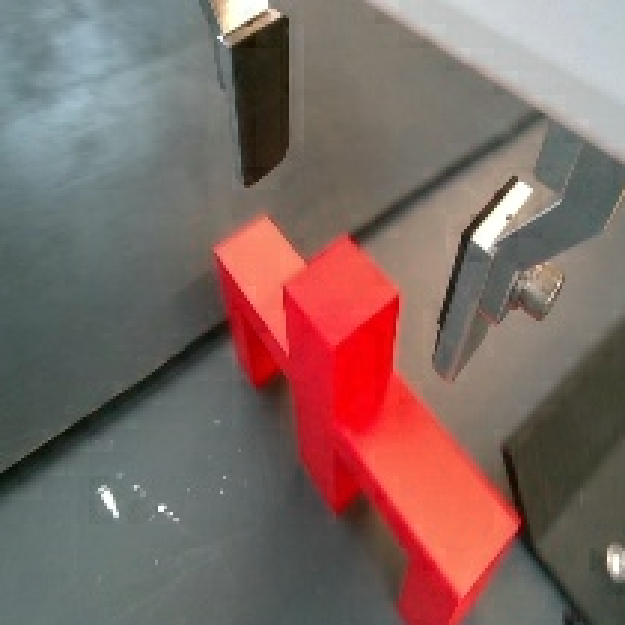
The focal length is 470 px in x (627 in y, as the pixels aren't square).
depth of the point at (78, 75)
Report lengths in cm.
~25.5 cm.
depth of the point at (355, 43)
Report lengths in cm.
~31.8 cm.
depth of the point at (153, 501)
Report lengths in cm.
~23.4 cm.
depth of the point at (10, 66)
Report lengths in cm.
~24.4 cm.
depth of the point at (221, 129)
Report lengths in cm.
~28.1 cm.
